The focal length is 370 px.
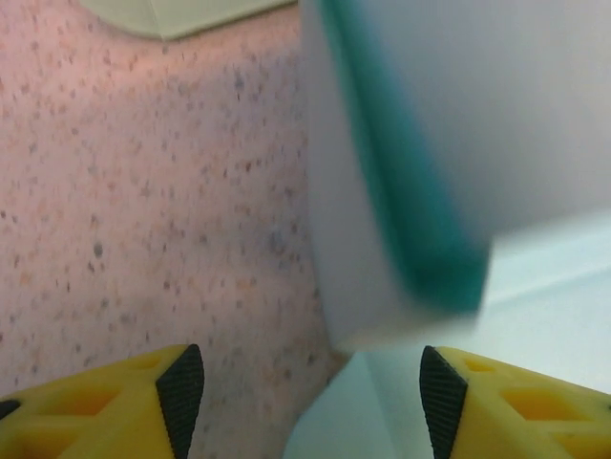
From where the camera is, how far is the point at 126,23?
0.481ft

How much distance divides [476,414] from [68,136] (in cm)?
16.7

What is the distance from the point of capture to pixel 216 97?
0.153 metres

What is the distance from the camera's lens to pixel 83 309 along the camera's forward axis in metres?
0.125

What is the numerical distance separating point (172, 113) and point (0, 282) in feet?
0.286

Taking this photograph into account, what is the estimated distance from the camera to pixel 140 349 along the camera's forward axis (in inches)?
4.74

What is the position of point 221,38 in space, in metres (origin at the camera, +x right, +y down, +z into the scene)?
(-0.037, -0.084, 0.163)

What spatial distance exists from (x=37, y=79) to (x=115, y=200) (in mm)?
72

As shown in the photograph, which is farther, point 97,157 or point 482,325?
point 97,157

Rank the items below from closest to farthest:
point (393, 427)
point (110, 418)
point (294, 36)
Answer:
point (110, 418), point (393, 427), point (294, 36)

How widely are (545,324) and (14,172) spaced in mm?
200

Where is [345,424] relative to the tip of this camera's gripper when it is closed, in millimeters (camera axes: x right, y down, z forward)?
(11, 25, 18)

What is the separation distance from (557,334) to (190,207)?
13.1cm

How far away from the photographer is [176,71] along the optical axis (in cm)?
15.8

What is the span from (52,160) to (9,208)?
24mm

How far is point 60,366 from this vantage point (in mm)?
119

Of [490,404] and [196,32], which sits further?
[196,32]

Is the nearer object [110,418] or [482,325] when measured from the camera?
[110,418]

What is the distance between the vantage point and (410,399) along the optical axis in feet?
0.371

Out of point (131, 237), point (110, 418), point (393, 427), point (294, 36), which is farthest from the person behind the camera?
point (294, 36)

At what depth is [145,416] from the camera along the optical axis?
0.210 ft

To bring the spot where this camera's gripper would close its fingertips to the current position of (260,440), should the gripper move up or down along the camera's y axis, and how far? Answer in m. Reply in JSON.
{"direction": "down", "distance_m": 0.029}

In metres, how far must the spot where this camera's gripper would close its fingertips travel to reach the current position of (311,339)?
0.027

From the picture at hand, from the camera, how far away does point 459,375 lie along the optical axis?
0.072 m

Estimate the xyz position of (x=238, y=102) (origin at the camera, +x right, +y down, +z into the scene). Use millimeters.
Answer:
(-27, -51, 152)

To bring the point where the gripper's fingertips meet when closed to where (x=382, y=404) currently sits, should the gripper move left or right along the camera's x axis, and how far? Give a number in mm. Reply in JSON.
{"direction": "right", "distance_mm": 22}

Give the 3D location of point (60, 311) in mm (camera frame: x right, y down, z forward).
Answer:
(-83, 28, 125)
